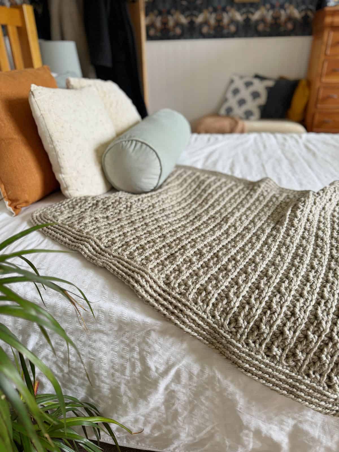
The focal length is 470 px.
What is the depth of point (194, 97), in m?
3.976
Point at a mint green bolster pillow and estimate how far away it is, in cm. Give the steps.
Pixel: (146, 152)
Edges: (111, 183), (185, 118)
Size in the image = √((185 - 111)² + (183 - 118)²) = 98 px
Actual size ≈ 40.6 cm
Depth = focal length × actual size / size in the image = 470 × 40.6 / 98 = 194.7 cm
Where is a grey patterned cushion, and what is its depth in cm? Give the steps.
Pixel: (246, 97)
Edges: (221, 115), (271, 79)
Size in the image = √((271 - 221)² + (115 - 79)²) = 62 px
Actual size ≈ 48.5 cm
Depth = focal length × actual size / size in the image = 470 × 48.5 / 62 = 367.7 cm
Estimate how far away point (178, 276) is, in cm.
156.3
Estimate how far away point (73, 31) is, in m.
3.082
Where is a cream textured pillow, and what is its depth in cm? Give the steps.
Pixel: (73, 137)
Edges: (58, 89), (91, 195)
Size in the image = √((91 - 58)² + (195 - 89)²) = 111 px
Actual size ≈ 44.6 cm
Depth = focal length × actual size / size in the image = 470 × 44.6 / 111 = 188.8 cm
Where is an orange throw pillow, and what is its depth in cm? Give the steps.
Pixel: (299, 102)
Edges: (294, 121), (305, 79)
Size in the image = √((305 - 294)² + (121 - 79)²) = 43 px
Actual size ≈ 32.5 cm
Depth = focal length × actual size / size in the image = 470 × 32.5 / 43 = 355.2 cm
